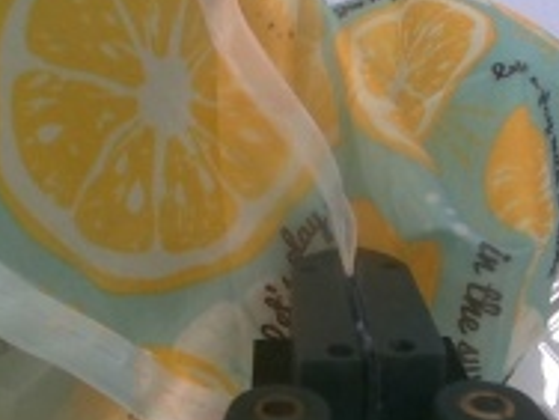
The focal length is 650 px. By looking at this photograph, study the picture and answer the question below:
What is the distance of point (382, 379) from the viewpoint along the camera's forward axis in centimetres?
8.0

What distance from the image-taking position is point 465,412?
0.226 feet

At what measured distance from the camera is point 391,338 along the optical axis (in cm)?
8.4

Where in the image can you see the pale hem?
(283, 102)

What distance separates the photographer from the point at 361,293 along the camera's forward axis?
0.320 ft

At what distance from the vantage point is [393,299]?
0.09 m

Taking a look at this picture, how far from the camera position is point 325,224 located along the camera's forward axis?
0.12 meters

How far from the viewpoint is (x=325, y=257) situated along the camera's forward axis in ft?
0.38

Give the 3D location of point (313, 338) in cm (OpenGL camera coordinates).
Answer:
(0.5, -1.7, -8.5)

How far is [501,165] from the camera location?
11.5 cm
